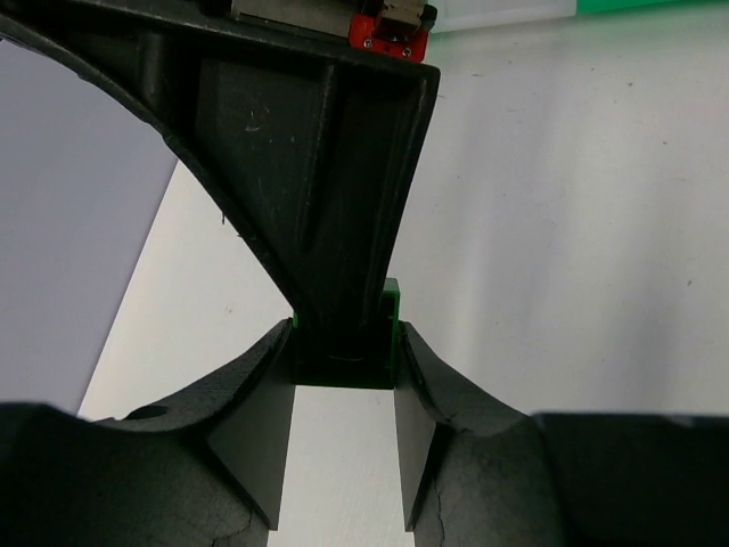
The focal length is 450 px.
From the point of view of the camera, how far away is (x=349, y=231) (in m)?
0.12

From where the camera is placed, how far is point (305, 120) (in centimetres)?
10.5

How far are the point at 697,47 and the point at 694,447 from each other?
1.378ft

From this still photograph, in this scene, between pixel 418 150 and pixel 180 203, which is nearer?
pixel 418 150

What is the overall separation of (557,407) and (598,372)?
3.6 centimetres

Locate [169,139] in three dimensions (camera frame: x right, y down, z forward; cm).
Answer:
(-4.4, -3.1, 10.1)

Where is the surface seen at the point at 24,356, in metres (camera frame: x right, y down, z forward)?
(-0.309, 0.073, 0.403)

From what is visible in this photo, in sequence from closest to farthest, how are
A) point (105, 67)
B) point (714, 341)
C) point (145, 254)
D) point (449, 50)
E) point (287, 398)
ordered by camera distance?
point (105, 67)
point (287, 398)
point (714, 341)
point (449, 50)
point (145, 254)

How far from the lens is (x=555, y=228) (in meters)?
0.33

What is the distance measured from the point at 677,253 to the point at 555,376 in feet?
0.38

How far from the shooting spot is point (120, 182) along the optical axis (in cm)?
46.1

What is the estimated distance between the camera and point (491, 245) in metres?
0.34

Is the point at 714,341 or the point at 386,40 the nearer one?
the point at 386,40

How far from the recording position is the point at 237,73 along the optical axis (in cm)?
10.1

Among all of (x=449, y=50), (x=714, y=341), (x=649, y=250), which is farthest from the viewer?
(x=449, y=50)

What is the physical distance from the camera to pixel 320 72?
0.10m

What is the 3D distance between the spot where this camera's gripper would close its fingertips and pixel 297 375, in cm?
2.3

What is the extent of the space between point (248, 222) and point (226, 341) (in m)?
0.32

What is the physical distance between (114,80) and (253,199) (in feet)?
0.13

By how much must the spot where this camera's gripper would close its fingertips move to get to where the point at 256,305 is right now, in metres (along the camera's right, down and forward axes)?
(-0.092, 0.010, 0.261)

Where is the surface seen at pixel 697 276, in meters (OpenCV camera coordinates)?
(0.219, 0.000, 0.288)

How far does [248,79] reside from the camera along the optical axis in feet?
0.33

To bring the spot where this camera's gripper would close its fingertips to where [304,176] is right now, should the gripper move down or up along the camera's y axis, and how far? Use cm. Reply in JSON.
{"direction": "up", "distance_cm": 4.2}

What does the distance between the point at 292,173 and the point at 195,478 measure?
73mm

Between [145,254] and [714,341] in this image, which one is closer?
[714,341]

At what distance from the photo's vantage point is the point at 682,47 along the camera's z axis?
1.104ft

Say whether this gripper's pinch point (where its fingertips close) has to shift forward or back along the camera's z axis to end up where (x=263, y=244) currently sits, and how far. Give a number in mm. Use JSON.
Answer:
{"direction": "back", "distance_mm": 34}
